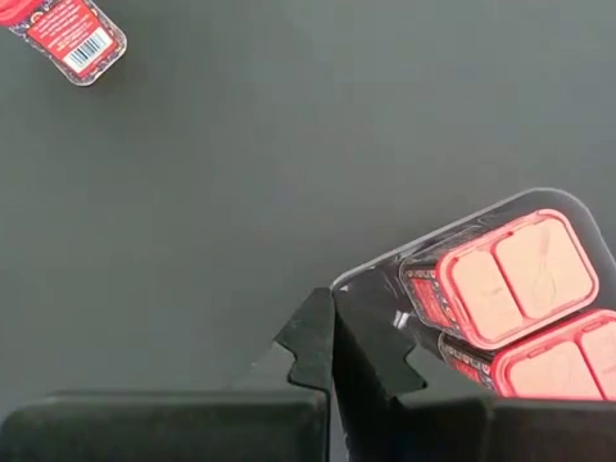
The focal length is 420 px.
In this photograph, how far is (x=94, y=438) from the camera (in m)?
0.034

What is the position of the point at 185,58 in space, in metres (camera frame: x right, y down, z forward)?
(-0.084, -0.118, 0.282)

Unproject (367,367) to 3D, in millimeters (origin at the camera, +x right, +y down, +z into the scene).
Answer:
(10, 23, 69)

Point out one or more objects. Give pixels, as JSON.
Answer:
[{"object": "clear bin", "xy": [498, 302]}]

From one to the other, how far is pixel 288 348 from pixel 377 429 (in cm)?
1.9

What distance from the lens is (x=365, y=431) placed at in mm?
72

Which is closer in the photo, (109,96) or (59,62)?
(59,62)

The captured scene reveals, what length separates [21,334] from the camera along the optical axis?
0.265m

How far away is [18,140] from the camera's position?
0.275 meters

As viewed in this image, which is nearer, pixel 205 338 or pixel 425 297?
pixel 425 297

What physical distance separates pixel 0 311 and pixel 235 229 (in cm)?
16.5

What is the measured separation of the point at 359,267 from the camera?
0.901 ft

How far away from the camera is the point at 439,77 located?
28.6cm

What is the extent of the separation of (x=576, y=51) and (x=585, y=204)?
0.106m

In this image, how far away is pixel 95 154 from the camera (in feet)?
0.904

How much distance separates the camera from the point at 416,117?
0.929ft

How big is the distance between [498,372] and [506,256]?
52 millimetres

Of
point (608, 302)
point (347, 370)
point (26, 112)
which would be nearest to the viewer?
point (347, 370)
